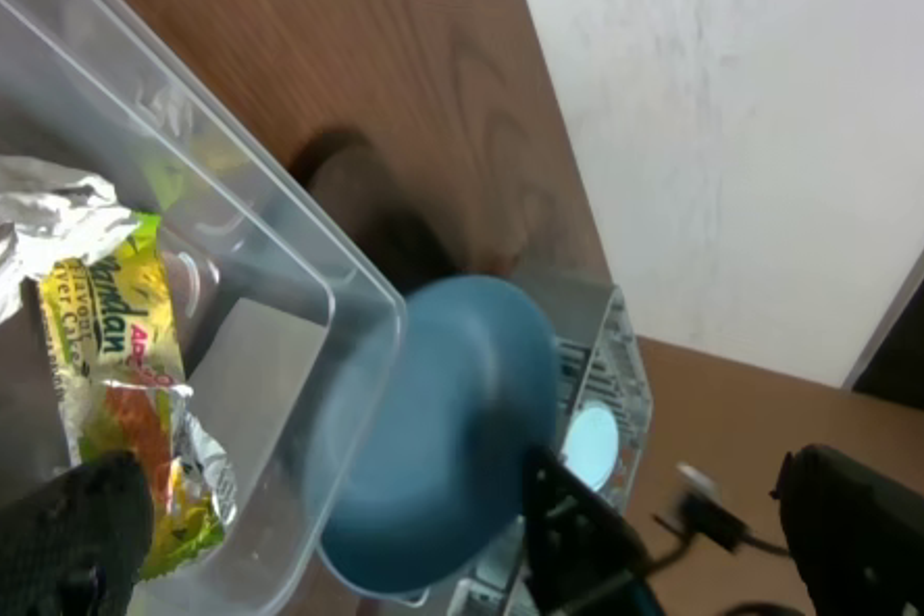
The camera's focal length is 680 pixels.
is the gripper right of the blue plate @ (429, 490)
yep
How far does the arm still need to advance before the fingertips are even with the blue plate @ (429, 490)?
0.267 m
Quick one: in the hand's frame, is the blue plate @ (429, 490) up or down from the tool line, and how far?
0.280 m down
